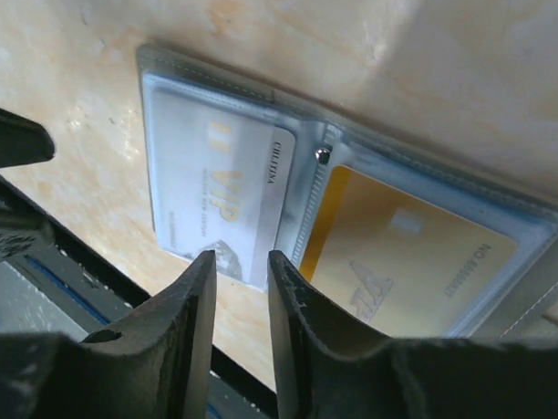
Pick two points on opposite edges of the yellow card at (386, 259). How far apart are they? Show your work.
Physical size ≈ 5.6 cm
Endpoints: (314, 228), (474, 298)
Size in pixels = sqrt((474 - 314)^2 + (298 - 228)^2) = 175 px
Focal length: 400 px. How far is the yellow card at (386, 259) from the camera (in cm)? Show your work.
Distance from the camera = focal length * physical size / size in pixels = 400 * 5.6 / 175 = 12.8 cm
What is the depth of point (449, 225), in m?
0.113
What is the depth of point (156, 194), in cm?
17.6
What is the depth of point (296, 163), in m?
0.131
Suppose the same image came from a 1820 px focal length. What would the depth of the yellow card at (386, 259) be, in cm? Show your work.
Distance from the camera = focal length * physical size / size in pixels = 1820 * 5.6 / 175 = 58.2 cm
